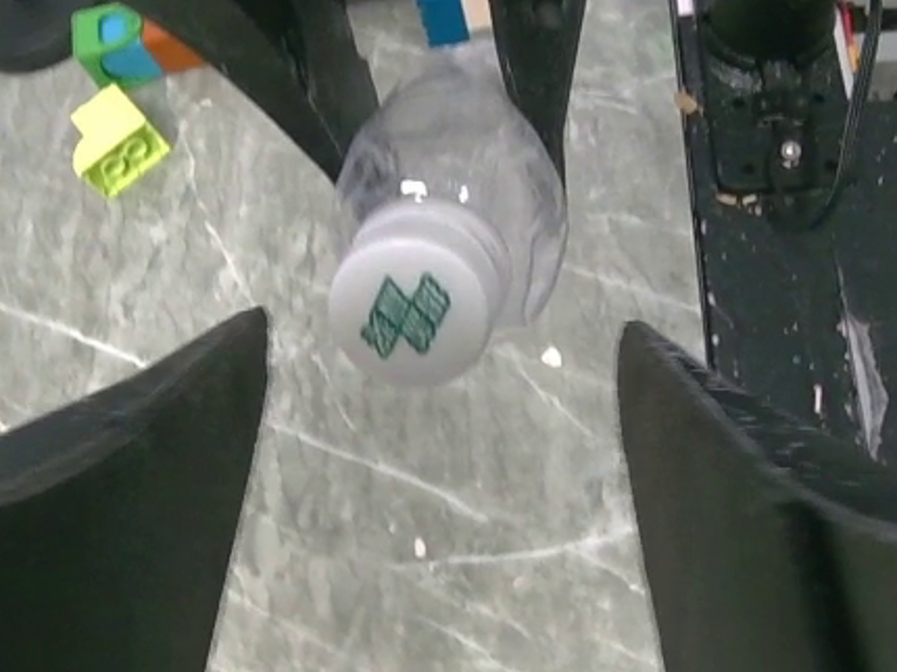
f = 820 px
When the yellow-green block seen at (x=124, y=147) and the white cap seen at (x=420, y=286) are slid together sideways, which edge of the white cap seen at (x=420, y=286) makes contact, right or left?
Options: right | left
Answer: left
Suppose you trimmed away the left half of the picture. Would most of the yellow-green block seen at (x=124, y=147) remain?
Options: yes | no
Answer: no
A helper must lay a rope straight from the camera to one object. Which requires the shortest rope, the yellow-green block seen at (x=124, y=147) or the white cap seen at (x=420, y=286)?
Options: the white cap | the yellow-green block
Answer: the white cap
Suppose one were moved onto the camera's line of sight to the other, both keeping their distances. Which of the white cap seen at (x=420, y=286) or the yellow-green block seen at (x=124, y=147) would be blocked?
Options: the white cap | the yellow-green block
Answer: the yellow-green block
